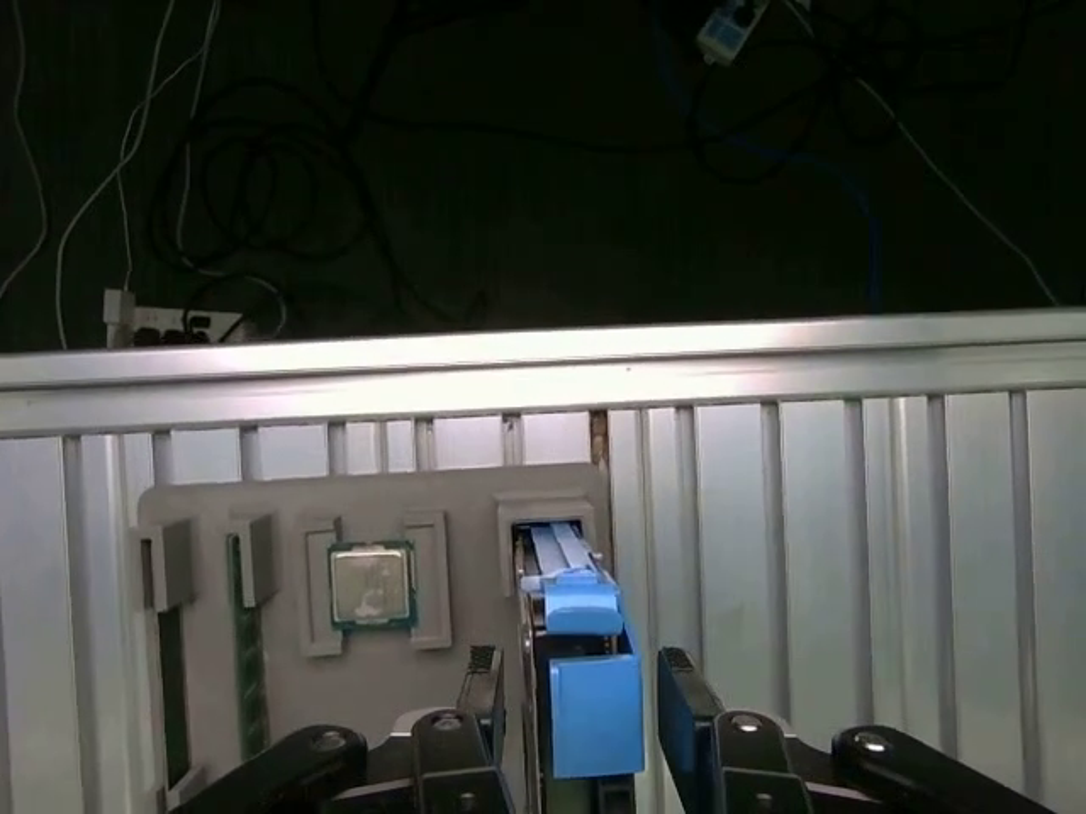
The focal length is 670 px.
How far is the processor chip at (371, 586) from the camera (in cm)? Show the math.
Actual size ≈ 3.6 cm
Edges: (370, 543), (373, 626)
Size in the image = √((373 - 370)² + (626 - 543)²) = 83 px
Distance = focal length × actual size / size in the image = 670 × 3.6 / 83 = 29.1 cm
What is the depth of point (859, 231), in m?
1.152
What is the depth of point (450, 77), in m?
1.120
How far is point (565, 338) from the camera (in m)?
0.306
